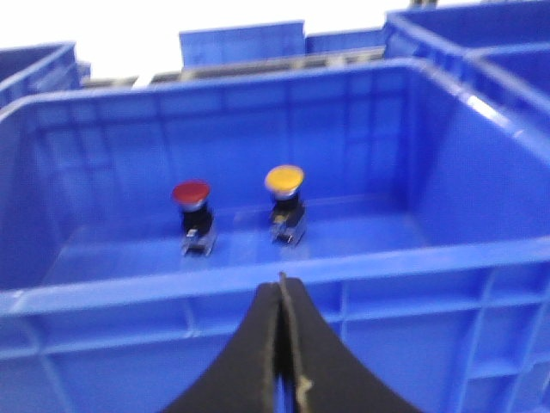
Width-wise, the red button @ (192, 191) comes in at 1.5 inches.
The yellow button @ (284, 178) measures 1.5 inches across.
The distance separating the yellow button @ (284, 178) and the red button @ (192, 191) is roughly 3.7 inches.
